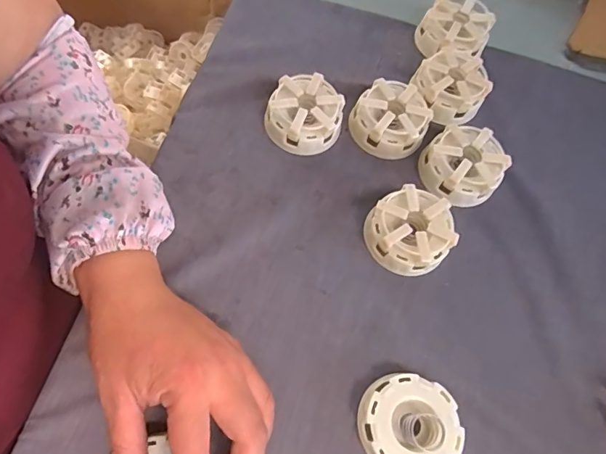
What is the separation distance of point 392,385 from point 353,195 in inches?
6.03

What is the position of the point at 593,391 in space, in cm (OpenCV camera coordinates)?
(21.2, 12.1, 34.8)

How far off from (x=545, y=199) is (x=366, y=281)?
0.17 metres

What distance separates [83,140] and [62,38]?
0.299 feet

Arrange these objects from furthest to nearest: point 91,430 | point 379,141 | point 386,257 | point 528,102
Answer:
point 528,102
point 379,141
point 386,257
point 91,430

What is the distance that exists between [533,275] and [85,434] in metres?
0.35

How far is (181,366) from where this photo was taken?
24.8cm

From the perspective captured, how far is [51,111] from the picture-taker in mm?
304

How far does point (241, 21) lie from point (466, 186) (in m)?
0.27

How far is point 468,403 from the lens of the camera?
1.090 ft

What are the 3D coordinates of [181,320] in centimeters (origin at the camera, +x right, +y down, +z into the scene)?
(-7.5, 5.8, 27.6)

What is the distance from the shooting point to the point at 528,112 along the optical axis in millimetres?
430

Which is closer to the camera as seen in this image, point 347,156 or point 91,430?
point 91,430

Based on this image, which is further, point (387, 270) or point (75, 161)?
point (387, 270)

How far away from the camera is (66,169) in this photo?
29.7 cm

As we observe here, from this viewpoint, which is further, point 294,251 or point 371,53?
point 371,53

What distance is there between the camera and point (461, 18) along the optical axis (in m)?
0.45

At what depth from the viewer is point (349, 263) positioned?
362 millimetres

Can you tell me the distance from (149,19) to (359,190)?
1014mm

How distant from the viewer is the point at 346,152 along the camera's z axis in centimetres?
40.7

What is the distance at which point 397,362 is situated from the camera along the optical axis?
0.34 metres

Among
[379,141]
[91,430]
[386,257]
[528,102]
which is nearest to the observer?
[91,430]

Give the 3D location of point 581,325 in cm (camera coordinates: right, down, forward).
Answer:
(21.5, 7.7, 36.8)
